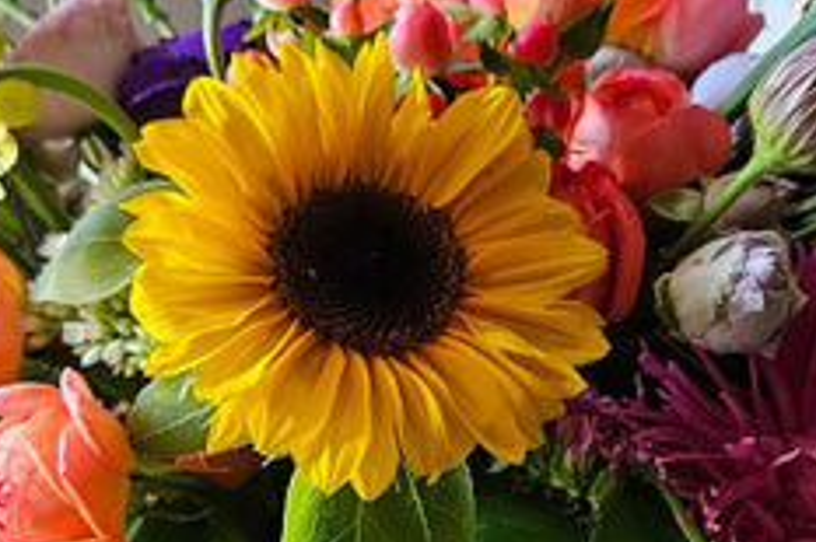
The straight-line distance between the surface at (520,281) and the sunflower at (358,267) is 3.7 centimetres.
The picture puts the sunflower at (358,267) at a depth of 58.1 centimetres.
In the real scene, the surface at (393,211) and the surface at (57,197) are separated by 12.5 centimetres, point to point.
